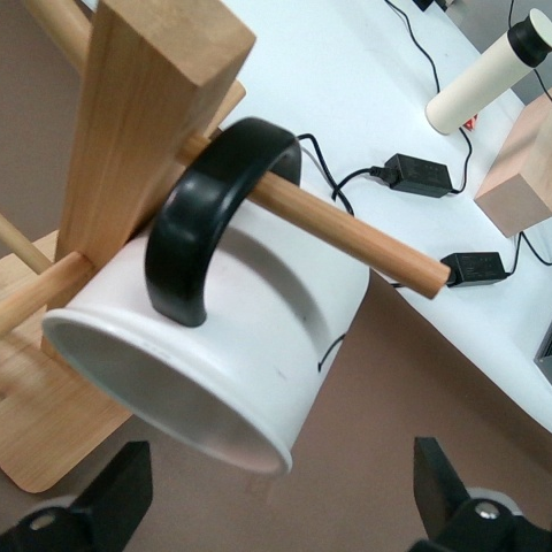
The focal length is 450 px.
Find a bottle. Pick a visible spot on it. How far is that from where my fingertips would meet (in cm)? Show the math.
Where the fingertips would meet: at (285, 449), depth ≈ 16.4 cm
Bottle: at (493, 68), depth ≈ 68.0 cm
Forward = object depth − fingertip depth = 68.0 − 16.4 = 51.6 cm
Right of the fingertips ≈ 28.8 cm
Down from the fingertips ≈ -38.9 cm
Straight-line distance = √(forward² + right² + down²) = √(51.6² + 28.8² + (-38.9)²) = 70.7 cm
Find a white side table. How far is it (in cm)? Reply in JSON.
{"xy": [401, 104], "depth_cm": 75.2}
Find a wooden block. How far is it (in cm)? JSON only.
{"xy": [531, 160], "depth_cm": 73.9}
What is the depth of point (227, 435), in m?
0.17
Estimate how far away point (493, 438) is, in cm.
58.4
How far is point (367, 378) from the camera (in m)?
0.51
